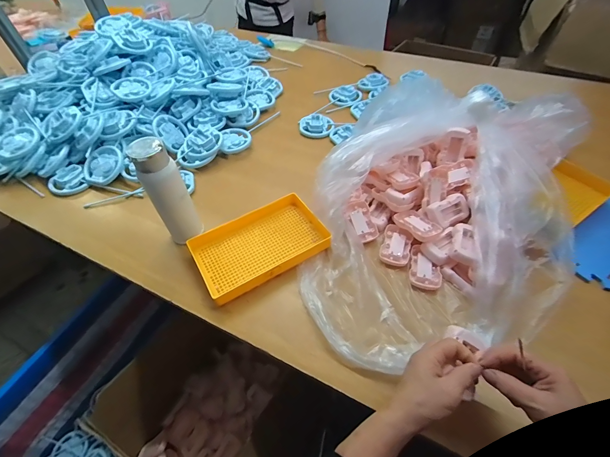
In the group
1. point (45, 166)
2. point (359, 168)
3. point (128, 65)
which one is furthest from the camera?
point (128, 65)

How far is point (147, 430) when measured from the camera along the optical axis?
0.831 metres

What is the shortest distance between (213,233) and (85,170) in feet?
1.394

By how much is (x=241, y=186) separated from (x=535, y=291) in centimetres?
62.6

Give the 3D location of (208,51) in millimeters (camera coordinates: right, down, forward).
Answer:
(-329, -604, 1039)

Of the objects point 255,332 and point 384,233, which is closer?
point 255,332

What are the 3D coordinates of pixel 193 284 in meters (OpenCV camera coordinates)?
(-0.211, 0.106, 0.574)

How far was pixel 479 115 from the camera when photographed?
2.211 feet

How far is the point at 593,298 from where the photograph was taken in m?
0.526

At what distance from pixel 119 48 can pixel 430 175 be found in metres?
0.963

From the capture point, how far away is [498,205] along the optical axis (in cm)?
56.0

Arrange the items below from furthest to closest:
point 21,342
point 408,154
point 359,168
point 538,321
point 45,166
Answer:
point 21,342 > point 45,166 > point 408,154 > point 359,168 > point 538,321

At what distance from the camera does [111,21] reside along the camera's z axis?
0.956 meters

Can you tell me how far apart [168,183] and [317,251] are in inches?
11.93

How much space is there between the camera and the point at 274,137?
88.1 centimetres

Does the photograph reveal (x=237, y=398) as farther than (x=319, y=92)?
No

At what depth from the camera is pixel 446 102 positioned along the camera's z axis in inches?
27.38

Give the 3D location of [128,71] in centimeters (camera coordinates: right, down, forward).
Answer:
(-53.9, -47.9, 92.9)

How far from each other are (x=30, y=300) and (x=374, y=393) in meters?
1.870

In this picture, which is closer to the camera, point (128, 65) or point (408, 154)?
point (408, 154)

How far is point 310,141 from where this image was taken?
2.849ft

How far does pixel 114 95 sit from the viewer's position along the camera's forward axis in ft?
2.876

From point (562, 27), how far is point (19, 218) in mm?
2296
